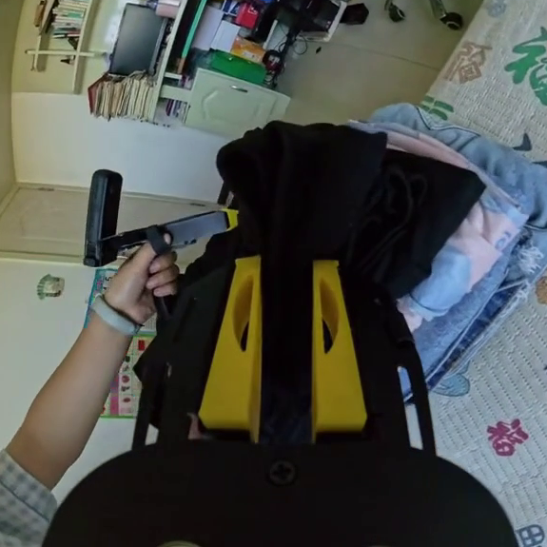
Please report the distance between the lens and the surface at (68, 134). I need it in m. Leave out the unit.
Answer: 1.688
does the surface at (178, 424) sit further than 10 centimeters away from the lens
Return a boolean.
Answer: False
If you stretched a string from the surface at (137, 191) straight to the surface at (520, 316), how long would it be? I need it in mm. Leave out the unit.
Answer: 2733
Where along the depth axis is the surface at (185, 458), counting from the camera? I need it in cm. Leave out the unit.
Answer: 4.8
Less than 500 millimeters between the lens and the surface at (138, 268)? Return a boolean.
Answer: True
